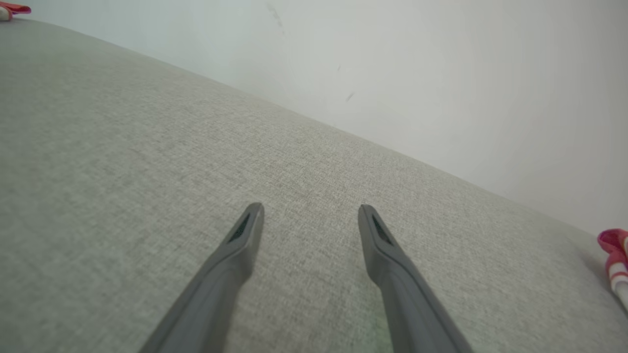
- range to the spot at (562, 298): 134 mm
- spatial distance the spot at (102, 190) to the spot at (389, 190): 167 mm
- range offset the spot at (122, 158) behind the spot at (332, 292): 29 mm
- which farther the spot at (208, 171) or the spot at (102, 190): the spot at (208, 171)
- the spot at (389, 190) depth value: 180 mm
